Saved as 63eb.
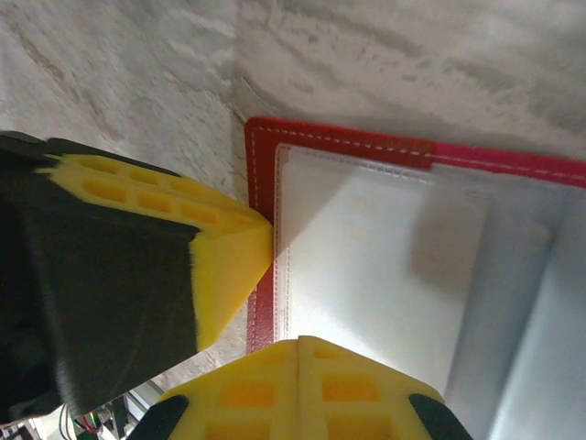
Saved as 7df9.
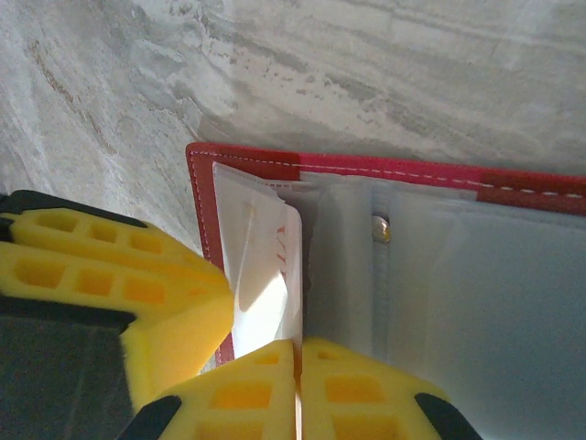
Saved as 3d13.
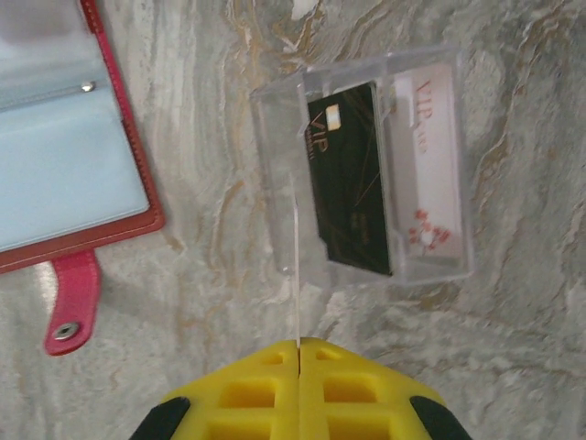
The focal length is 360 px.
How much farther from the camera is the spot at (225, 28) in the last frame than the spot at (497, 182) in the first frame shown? 0.114 m
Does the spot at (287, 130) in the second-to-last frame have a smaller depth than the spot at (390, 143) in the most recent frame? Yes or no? yes
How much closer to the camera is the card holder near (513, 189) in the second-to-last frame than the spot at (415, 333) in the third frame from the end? 0.032 m
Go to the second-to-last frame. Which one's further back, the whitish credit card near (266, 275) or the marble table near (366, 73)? the whitish credit card
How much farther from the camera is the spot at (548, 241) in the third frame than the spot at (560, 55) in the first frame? 0.182 m
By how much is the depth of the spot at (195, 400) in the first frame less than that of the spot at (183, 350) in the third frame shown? 0.145 m
